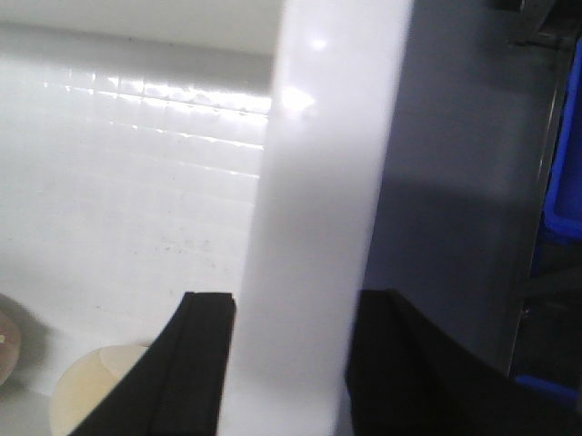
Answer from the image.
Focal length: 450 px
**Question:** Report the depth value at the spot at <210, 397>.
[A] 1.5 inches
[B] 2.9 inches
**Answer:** [B] 2.9 inches

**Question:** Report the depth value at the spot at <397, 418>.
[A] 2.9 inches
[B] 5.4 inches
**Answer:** [A] 2.9 inches

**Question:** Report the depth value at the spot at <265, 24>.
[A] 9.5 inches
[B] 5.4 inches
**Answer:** [A] 9.5 inches

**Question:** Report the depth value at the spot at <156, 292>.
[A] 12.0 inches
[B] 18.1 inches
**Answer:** [A] 12.0 inches

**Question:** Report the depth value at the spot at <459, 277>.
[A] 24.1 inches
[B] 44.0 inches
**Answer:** [B] 44.0 inches

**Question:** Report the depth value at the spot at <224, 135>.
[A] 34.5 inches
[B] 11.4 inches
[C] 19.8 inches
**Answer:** [B] 11.4 inches

